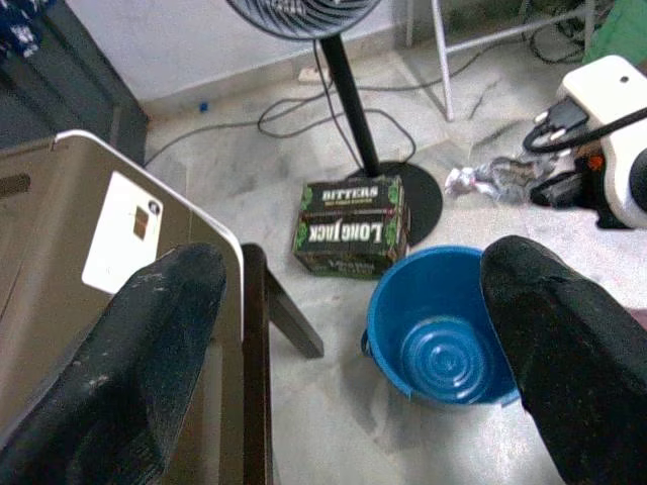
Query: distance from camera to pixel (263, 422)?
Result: 0.43 meters
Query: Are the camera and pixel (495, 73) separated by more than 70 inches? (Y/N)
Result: N
